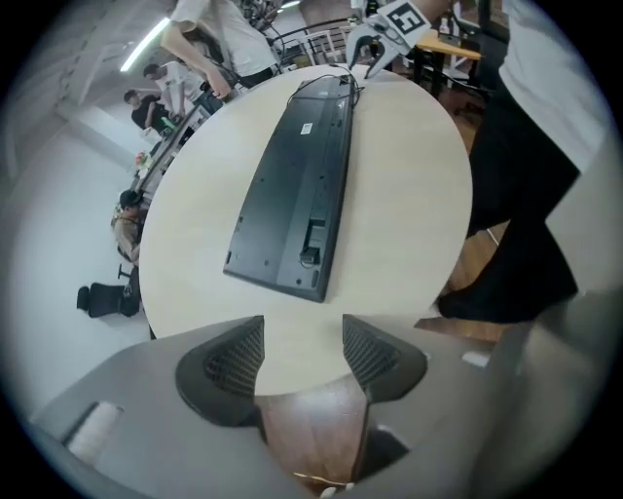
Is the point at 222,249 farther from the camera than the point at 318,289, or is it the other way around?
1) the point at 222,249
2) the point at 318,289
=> 1
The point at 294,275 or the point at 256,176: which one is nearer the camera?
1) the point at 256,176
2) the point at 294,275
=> 2
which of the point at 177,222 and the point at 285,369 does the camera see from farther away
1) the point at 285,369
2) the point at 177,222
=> 2
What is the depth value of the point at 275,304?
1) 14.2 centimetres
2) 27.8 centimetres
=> 1
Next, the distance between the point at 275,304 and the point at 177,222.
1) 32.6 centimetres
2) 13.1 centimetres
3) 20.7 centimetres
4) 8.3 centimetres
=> 1
